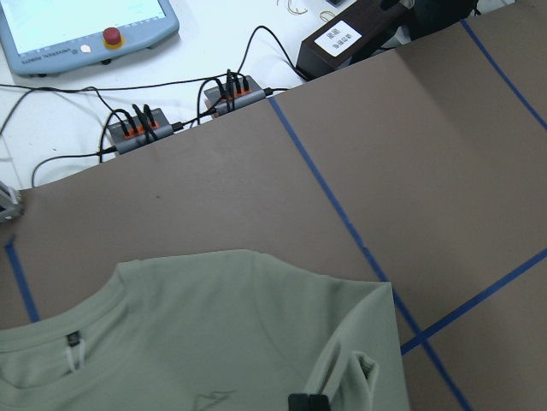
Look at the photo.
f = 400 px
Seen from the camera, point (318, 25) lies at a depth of 0.813m.
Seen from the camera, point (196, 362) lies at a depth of 0.454m.
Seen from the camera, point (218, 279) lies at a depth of 0.495m.
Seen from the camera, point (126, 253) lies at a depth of 0.495m.
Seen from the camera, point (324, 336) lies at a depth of 0.486m.
